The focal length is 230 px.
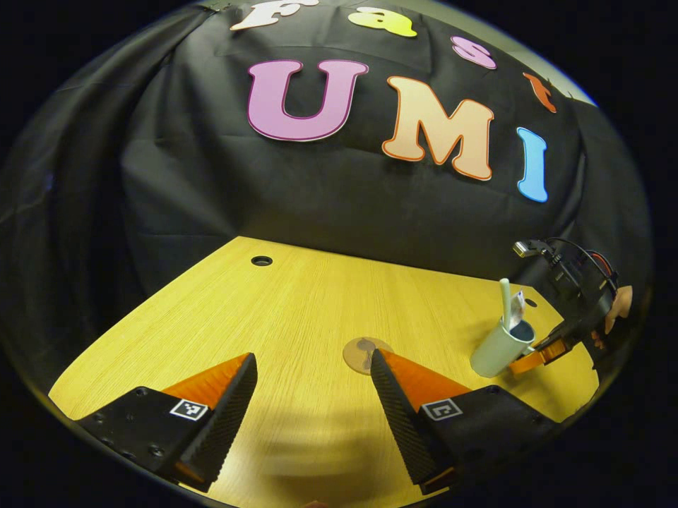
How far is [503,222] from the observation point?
1.835 ft

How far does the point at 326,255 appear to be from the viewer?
0.60 metres

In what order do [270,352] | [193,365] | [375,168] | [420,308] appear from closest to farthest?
[193,365], [270,352], [420,308], [375,168]

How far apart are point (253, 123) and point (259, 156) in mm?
106

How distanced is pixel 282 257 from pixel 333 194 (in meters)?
0.22

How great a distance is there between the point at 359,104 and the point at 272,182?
1.052 ft

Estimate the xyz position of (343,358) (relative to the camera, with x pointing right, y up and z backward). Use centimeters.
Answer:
(0.9, -15.9, -27.3)

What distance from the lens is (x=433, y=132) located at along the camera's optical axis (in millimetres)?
470

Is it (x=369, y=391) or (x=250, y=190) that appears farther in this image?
(x=250, y=190)

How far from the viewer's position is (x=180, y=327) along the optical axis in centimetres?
25.4

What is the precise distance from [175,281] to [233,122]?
0.46 meters

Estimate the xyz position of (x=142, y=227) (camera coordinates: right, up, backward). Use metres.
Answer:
(-0.594, 0.098, -0.490)

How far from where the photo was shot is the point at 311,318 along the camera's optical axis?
1.133 ft

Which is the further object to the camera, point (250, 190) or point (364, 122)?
point (250, 190)

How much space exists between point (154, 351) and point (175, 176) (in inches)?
20.42

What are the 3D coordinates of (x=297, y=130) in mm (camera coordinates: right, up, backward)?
(-92, 343, -466)

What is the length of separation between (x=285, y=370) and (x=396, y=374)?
0.599 feet

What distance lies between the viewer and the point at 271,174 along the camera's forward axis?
0.52 m

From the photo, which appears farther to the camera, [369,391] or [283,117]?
[283,117]

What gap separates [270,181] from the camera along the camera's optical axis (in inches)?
20.84

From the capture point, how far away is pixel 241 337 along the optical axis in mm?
275

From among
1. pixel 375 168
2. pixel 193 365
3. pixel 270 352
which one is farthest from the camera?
pixel 375 168

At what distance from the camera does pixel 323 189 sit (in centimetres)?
54.6
